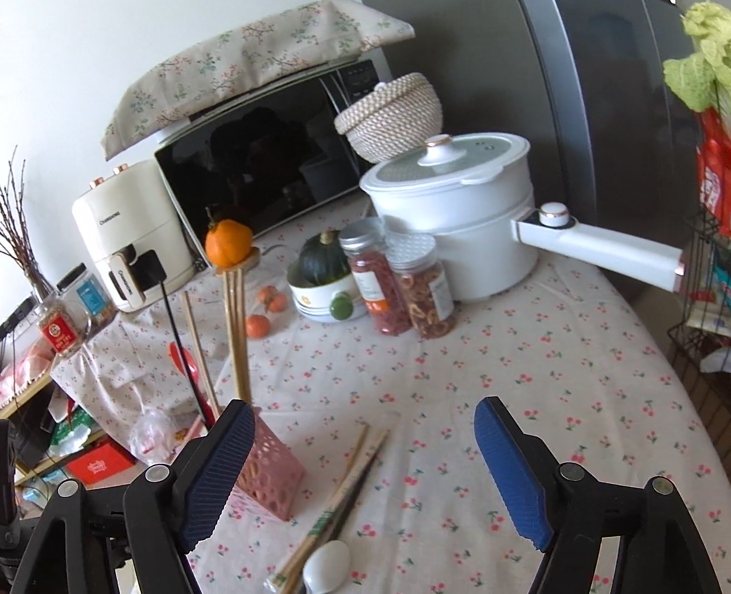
Query: Which is nearer in depth, the air fryer near (128,235) or the loose chopsticks near (345,486)?
Result: loose chopsticks
Query: Out of the long handle near (602,249) and the white pot near (457,202), which one is the farther away?
Result: white pot
Query: Where along the depth axis is point (289,48), counting from the camera? I need it in cm. A rough figure will do.
Result: 49
Query: By how much does the camera's distance to the squash near (325,282) exceed its distance to the basket near (267,480)? I need it in cm. A rough figure will do.
Result: 23
Query: Estimate the true distance between the air fryer near (128,235) and the long handle near (602,249). I need it in cm. A rough figure will do.
Result: 78
Query: Which one is less deep in the scene, point (237,515) or point (460,66)?
Result: point (237,515)
